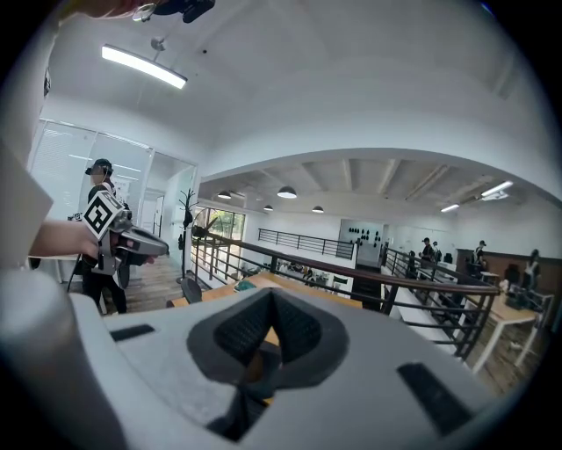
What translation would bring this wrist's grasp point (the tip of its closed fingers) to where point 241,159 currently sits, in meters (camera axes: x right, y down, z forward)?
(-0.488, -1.078, 1.865)

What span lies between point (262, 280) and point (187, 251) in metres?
2.106

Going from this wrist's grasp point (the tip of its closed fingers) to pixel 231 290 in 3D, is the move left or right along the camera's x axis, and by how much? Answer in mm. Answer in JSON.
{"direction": "left", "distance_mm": 323}

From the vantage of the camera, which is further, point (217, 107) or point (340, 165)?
point (340, 165)

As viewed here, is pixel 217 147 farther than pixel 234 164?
Yes

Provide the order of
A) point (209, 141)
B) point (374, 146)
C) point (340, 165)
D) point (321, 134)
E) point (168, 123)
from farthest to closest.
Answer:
point (340, 165) → point (209, 141) → point (168, 123) → point (321, 134) → point (374, 146)

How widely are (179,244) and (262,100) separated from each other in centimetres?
306.2

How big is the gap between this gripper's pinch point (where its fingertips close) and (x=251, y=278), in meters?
1.294

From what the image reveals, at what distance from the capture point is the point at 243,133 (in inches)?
81.86

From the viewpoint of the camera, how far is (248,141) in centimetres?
195.5

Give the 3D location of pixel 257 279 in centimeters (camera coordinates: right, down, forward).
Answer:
(-15.3, 55.9, 127.4)

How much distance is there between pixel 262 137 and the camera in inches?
70.35

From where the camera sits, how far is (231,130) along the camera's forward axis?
232.6 centimetres

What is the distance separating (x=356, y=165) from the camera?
12.861 ft

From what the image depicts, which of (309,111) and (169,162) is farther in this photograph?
(169,162)

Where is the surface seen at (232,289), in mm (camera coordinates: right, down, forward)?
(-328, 533, 983)

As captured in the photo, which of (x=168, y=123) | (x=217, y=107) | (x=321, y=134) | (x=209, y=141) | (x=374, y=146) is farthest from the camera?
(x=209, y=141)

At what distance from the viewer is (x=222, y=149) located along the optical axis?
7.752ft

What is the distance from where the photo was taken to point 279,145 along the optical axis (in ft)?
5.216

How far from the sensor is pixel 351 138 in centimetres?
110.9

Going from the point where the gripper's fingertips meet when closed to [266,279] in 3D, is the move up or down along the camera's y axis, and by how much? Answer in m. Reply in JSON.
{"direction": "down", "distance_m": 0.523}

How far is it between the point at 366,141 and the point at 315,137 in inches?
21.95

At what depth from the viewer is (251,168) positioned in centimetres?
194.1

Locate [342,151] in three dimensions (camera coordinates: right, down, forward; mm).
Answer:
(721, -743, 1176)

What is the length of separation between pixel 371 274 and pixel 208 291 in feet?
4.677

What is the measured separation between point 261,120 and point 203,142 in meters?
1.470

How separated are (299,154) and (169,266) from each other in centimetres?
345.7
